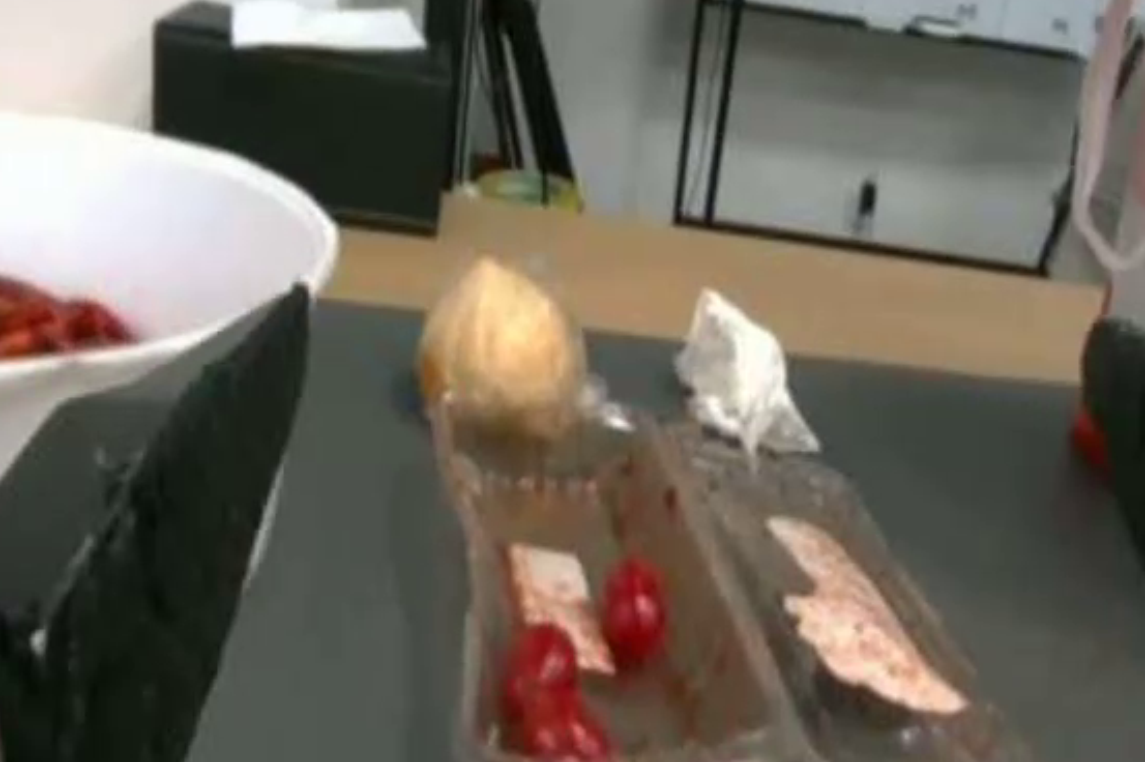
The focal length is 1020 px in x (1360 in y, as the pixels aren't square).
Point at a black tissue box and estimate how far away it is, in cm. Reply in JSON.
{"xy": [348, 123], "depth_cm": 70.5}
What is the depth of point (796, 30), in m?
3.437
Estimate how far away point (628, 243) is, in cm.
80.2
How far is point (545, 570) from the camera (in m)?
0.373
